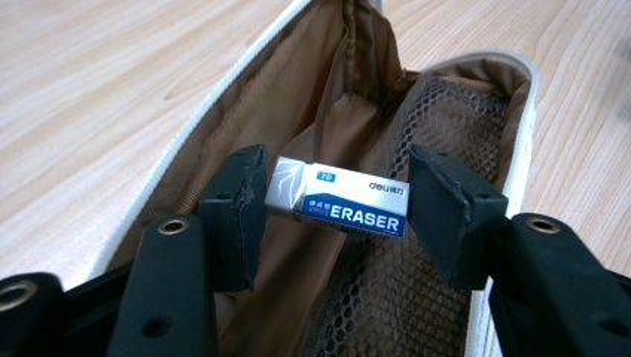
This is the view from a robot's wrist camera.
**Find the distance between the pencil pouch located at [223, 112] and the camera.**
10.2 centimeters

**Distance from camera to the point at [61, 94]: does it exceed 15 centimeters? (Y/N)**
Y

